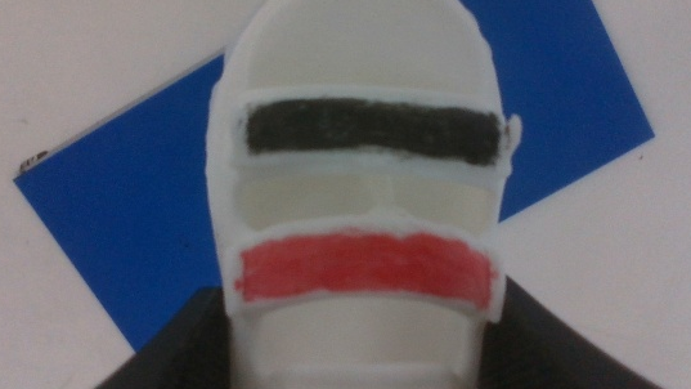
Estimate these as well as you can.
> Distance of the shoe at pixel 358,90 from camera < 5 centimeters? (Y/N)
N
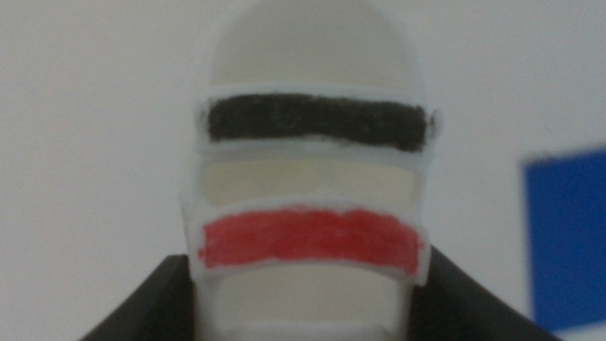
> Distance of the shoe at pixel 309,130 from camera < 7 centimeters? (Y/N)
N
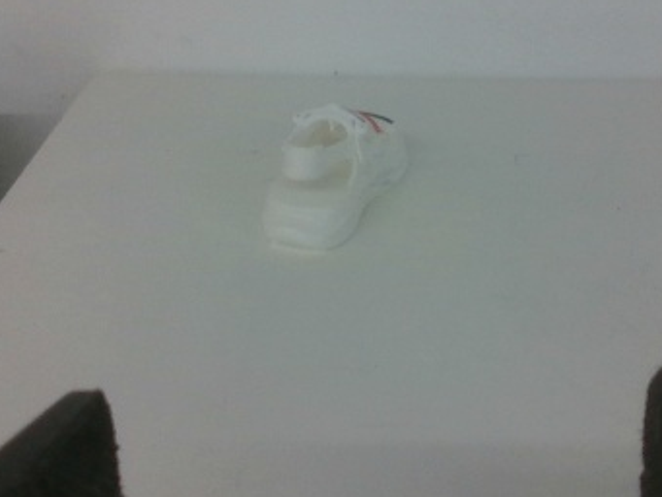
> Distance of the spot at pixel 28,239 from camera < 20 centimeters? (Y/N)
N
